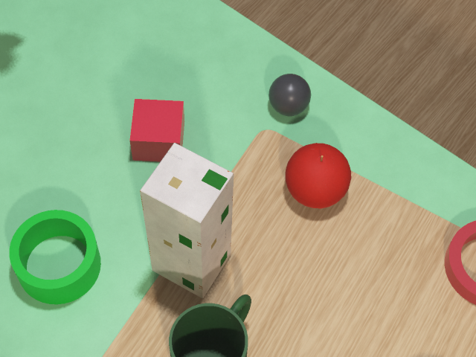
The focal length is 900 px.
Comparing the spot at 315,182 and the box at 188,219, the smaller distance from the camera belongs to the box at 188,219.
The actual distance between the block at 155,128 and the box at 188,219 is close to 251 mm.
The block at 155,128 has a depth from the camera of 1100 mm.
Going straight from the ball at 289,94 to the mug at 211,331 covers 314 mm.
A string stretched from the spot at 315,182 to the spot at 293,189 would measure 32 mm.
The straight-line distance between the spot at 265,291 and the spot at 472,308 is 241 mm.
